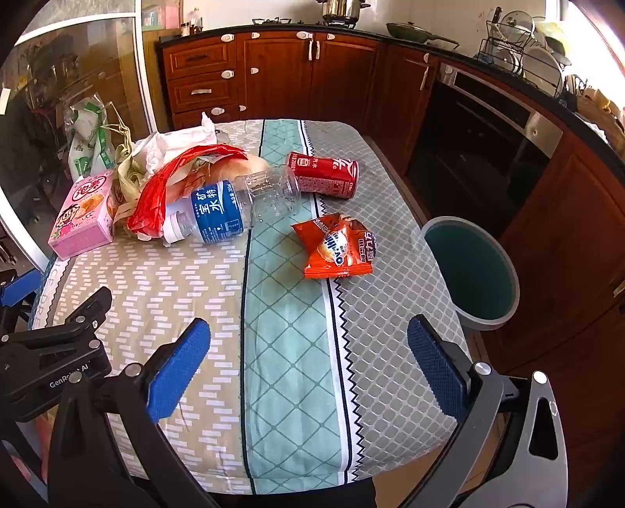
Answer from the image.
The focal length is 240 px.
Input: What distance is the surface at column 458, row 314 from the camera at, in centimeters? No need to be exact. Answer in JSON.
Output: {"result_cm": 28}
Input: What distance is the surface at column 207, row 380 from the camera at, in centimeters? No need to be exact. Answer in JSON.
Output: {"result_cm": 17}
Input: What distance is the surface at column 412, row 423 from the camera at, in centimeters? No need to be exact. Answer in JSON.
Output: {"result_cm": 15}
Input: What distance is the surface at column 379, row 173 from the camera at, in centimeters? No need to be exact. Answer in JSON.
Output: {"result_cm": 36}
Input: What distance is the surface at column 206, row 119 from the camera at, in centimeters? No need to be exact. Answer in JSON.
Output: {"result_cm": 27}
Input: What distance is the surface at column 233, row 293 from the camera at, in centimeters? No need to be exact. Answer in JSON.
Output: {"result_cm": 22}
